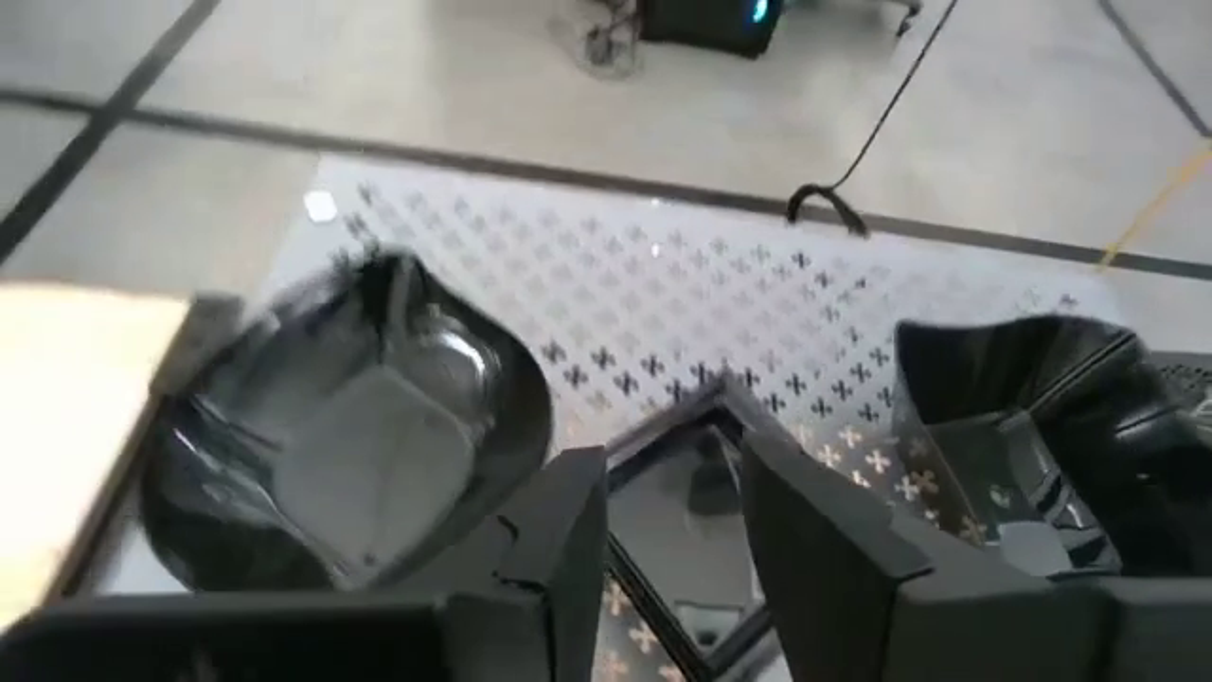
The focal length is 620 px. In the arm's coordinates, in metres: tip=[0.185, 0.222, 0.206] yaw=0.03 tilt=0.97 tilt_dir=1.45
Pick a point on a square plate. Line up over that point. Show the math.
Square plate: at (686, 497)
Going straight down, the gripper lands at: (598, 556)
Offset right in the picture ≈ 0.022 m
Offset up in the picture ≈ 0.014 m
Picture right, in the arm's axes = (cos(yaw), sin(yaw)) = (cos(0.03), sin(0.03)) = (1.000, 0.030)
Picture up, in the arm's axes = (-sin(yaw), cos(yaw)) = (-0.030, 1.000)
Move = offset right · picture right + offset up · picture up = 0.022 · (1.000, 0.030) + 0.014 · (-0.030, 1.000) = (0.022, 0.015) m
Goal = tip + move = (0.185, 0.222) + (0.022, 0.015) = (0.207, 0.237) m
Distance to move = √(0.022² + 0.015²) = 0.027 m
Lined up to begin with (within 0.02 m)? 0.027 ≥ 0.02, so no
